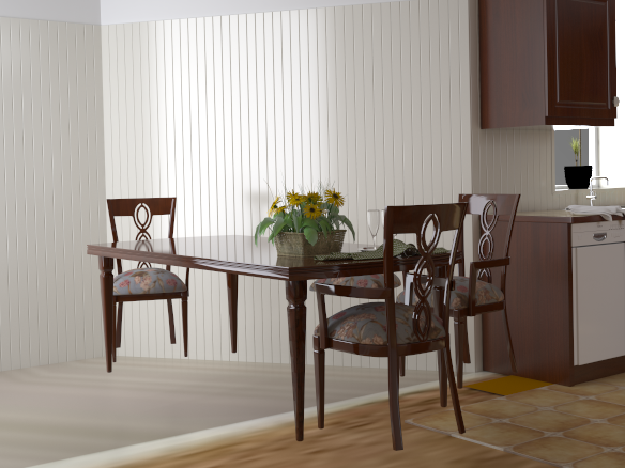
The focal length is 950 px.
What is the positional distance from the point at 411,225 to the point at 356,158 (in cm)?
224

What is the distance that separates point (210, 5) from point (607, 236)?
8.31 ft

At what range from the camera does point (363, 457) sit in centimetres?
351

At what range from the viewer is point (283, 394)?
15.0ft

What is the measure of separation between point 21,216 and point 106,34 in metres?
1.16

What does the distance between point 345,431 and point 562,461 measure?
930mm

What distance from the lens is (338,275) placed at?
9.72ft

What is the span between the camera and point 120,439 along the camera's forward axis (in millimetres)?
3893

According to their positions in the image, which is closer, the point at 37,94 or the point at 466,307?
the point at 466,307

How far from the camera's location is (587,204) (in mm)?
5380

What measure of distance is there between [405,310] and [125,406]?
1892 mm

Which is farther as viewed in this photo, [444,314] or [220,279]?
[220,279]

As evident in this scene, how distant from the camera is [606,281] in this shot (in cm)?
457

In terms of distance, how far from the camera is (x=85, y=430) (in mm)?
4063

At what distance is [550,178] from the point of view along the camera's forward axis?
5187 mm

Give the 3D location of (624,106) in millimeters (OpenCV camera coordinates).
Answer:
(1901, -779, 5620)

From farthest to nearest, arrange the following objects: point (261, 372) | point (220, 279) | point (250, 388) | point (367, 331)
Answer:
point (220, 279), point (261, 372), point (250, 388), point (367, 331)

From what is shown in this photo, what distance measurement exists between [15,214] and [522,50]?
291cm

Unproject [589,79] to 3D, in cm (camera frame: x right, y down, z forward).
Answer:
(139, -78, 466)

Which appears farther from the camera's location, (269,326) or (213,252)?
(269,326)

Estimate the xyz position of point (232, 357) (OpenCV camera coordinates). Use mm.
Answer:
(-446, 696, 5429)

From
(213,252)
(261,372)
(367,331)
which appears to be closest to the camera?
(367,331)

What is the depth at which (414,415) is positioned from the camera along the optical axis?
161 inches
